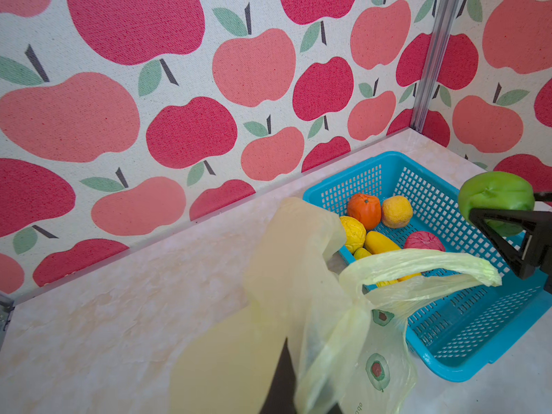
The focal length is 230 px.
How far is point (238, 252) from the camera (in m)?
0.517
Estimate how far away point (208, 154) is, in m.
0.547
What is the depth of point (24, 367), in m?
0.398
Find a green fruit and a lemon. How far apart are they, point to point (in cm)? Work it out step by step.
Green fruit: pixel (494, 193), depth ≈ 26.2 cm
Lemon: pixel (352, 229), depth ≈ 45.1 cm
Offset across the image ≈ 13.2 cm
Depth offset = 45.1 - 26.2 = 18.9 cm
Straight-line distance = √(offset across the image² + depth offset²) = √(13.2² + 18.9²) = 23.1 cm
